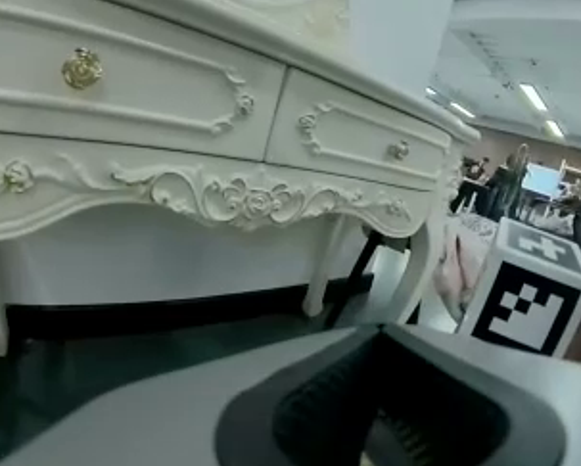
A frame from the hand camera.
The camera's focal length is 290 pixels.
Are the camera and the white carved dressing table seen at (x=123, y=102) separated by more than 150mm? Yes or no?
Yes
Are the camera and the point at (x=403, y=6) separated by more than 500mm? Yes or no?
Yes
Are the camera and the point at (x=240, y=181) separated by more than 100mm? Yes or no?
Yes
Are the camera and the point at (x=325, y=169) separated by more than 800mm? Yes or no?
No
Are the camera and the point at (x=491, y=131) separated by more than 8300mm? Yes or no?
No
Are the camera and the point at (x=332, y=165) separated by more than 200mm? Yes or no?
Yes
